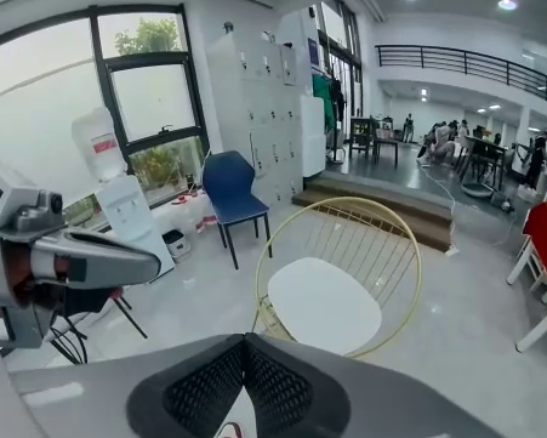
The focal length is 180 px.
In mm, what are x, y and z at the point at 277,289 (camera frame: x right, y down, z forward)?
(17, 245, 613)

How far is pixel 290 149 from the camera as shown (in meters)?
2.013

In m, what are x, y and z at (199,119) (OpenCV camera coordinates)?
(-0.755, -1.093, 1.790)

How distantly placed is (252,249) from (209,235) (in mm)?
521

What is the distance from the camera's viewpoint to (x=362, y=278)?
119.7 centimetres

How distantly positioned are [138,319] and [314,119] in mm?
2674

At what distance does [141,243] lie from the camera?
1.088 meters

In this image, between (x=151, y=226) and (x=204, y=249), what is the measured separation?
0.550 meters

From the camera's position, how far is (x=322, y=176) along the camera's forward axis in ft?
8.509

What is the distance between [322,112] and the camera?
88.98 inches

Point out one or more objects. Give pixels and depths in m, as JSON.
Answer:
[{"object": "cushion", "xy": [325, 302], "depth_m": 0.544}]

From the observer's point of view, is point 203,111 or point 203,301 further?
point 203,111

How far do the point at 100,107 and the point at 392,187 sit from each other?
2.778m

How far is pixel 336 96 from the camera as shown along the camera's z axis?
2578 millimetres

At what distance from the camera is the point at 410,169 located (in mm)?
2656

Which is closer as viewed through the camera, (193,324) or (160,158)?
(193,324)

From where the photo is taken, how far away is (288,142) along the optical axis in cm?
196.1

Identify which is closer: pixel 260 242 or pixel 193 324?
pixel 193 324
